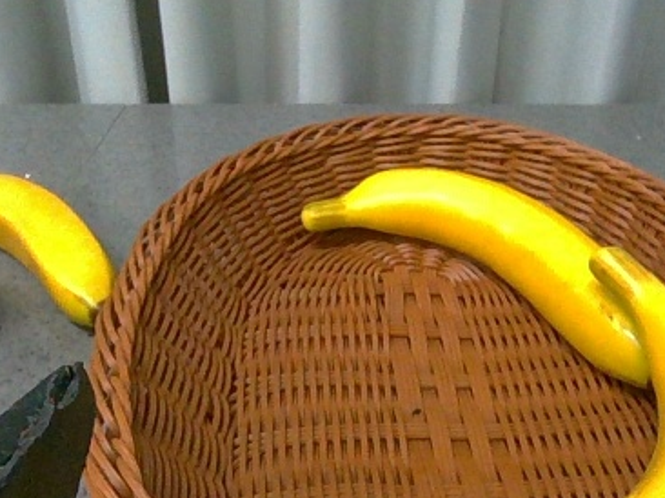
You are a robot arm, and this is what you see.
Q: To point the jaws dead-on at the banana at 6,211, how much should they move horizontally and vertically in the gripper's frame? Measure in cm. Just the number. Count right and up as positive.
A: -17.2, -12.6
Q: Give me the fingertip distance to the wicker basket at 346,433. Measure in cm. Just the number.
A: 19.3
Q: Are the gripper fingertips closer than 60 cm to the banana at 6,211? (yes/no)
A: yes
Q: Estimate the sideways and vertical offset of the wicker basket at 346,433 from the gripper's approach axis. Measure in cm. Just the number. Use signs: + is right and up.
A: 0.8, -14.6
